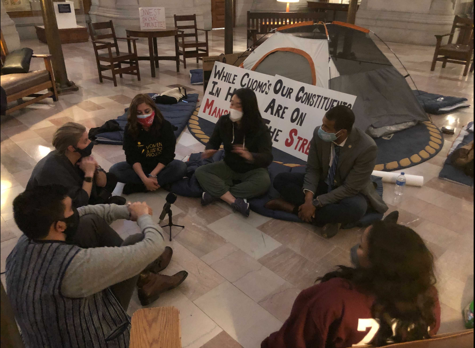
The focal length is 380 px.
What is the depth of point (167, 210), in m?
2.309
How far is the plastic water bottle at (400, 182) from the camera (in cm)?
319.3
